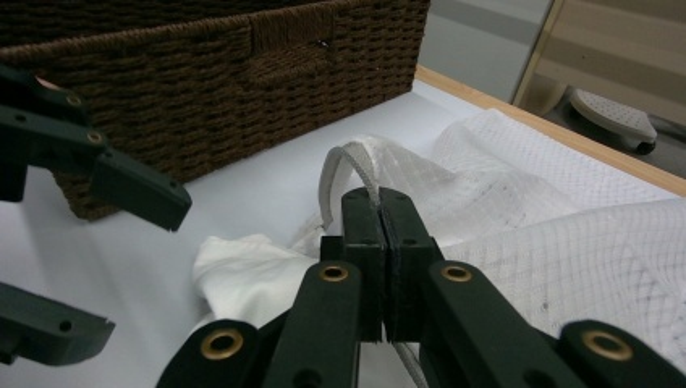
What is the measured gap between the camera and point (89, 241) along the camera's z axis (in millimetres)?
240

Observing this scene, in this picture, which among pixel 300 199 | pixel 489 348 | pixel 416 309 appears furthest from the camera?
pixel 300 199

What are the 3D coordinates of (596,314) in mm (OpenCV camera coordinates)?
(148, 71, 204)

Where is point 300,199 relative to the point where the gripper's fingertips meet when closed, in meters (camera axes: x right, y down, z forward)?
(-0.043, -0.002, 0.173)

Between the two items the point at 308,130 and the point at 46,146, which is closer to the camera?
the point at 46,146

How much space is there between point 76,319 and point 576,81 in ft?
4.834

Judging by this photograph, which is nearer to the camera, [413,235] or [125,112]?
[413,235]

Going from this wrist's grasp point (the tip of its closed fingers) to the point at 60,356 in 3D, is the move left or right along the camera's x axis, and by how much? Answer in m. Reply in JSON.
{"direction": "left", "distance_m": 0.094}

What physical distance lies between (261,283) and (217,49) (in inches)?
6.88

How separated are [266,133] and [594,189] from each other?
0.988ft

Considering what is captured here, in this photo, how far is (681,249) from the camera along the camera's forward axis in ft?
0.755

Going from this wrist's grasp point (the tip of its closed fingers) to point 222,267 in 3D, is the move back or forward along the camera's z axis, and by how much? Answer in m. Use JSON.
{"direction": "forward", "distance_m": 0.081}

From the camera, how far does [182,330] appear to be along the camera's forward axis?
19.7cm

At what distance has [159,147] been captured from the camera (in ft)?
0.846

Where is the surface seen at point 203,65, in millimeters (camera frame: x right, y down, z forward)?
(-99, -91, 249)

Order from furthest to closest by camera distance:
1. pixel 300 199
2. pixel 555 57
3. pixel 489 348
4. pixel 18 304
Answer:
pixel 555 57, pixel 300 199, pixel 18 304, pixel 489 348

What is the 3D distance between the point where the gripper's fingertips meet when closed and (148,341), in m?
0.159

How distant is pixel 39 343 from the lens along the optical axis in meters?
0.103

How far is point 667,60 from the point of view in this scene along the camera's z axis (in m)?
1.029

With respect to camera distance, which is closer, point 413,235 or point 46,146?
point 413,235

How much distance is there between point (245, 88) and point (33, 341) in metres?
0.220

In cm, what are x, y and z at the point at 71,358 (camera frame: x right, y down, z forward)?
(-8.4, 5.1, 10.8)

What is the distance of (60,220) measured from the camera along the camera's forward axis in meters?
0.252

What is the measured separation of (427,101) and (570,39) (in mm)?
1052

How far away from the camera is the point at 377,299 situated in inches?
3.13

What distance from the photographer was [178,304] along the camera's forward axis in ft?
0.688

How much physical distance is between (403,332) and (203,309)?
165mm
